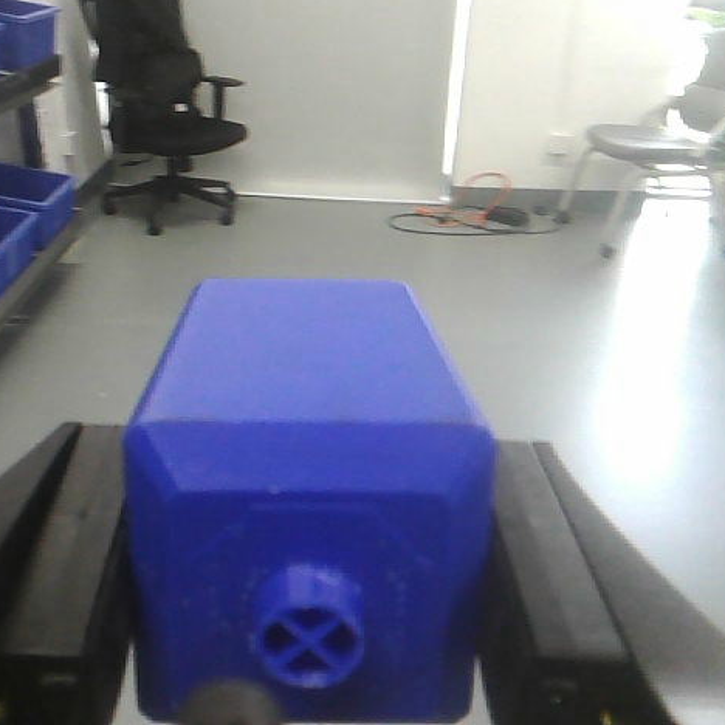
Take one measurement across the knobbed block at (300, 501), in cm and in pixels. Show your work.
Physical span: about 4.3 cm
Endpoints: (127, 501), (491, 501)
Span in pixels = 491 - 127 = 364 px
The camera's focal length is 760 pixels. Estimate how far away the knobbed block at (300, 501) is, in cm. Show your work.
Distance from the camera = focal length * physical span / span in pixels = 760 * 4.3 / 364 = 9.0 cm
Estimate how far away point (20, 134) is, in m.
2.77
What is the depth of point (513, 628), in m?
0.08
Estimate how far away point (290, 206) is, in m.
3.53
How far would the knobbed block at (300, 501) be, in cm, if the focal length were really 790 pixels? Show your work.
Distance from the camera = focal length * physical span / span in pixels = 790 * 4.3 / 364 = 9.3 cm
